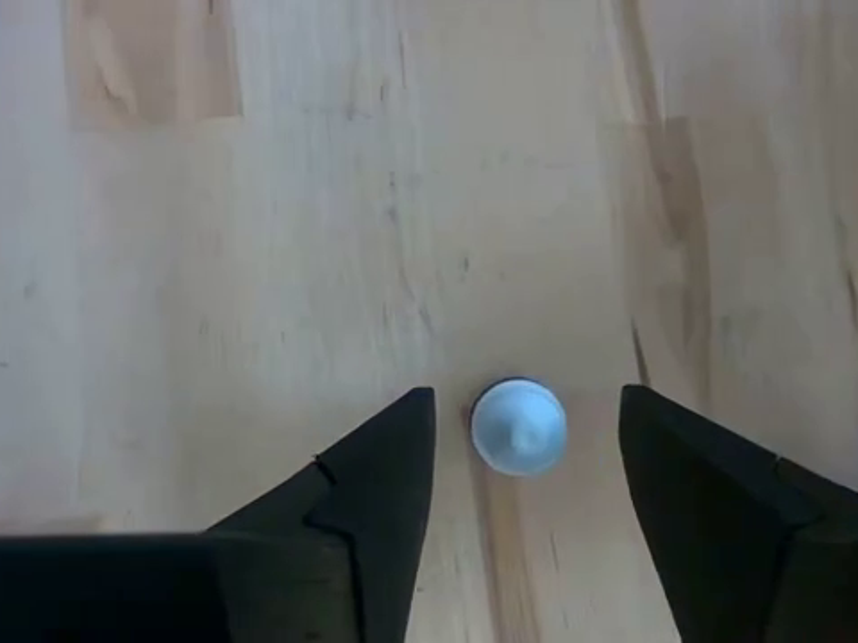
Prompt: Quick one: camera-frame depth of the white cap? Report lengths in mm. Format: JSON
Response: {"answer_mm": 123}

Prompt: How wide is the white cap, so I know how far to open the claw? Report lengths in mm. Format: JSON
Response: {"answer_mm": 20}

